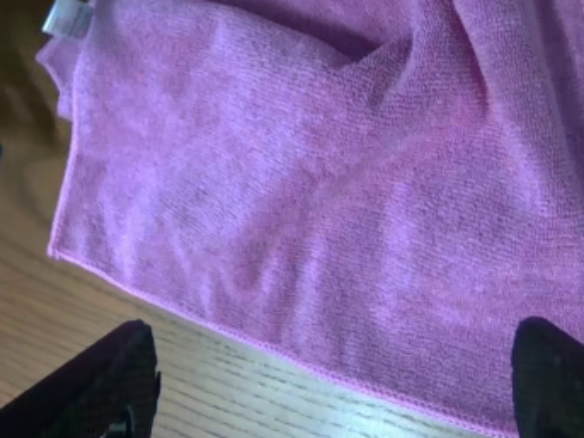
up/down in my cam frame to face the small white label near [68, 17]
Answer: Up
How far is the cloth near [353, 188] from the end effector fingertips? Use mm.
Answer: About 143 mm
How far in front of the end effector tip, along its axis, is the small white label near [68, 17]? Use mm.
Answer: About 201 mm
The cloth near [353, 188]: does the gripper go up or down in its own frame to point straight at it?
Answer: Down
